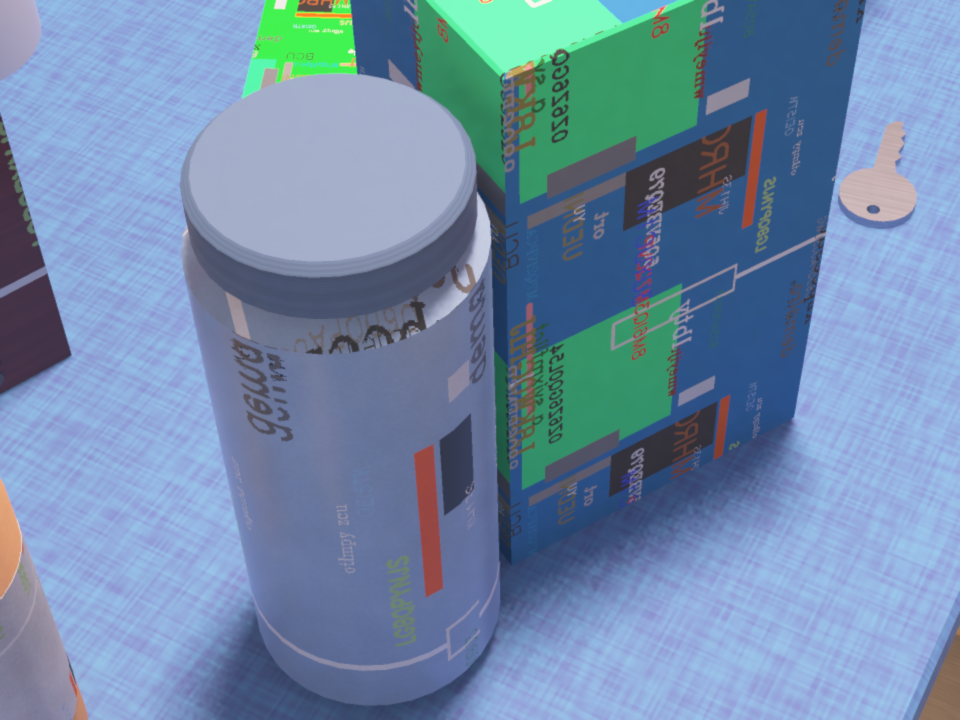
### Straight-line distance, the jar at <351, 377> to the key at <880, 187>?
about 260 mm

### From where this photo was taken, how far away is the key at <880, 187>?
about 543 mm

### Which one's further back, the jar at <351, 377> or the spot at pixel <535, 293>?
the spot at pixel <535, 293>

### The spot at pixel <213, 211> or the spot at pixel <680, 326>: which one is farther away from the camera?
the spot at pixel <680, 326>

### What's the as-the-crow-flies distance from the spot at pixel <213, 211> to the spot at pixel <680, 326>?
about 140 mm

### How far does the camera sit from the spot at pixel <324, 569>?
about 385 mm

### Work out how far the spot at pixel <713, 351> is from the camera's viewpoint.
about 443 mm

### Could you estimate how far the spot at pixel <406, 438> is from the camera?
about 354 mm

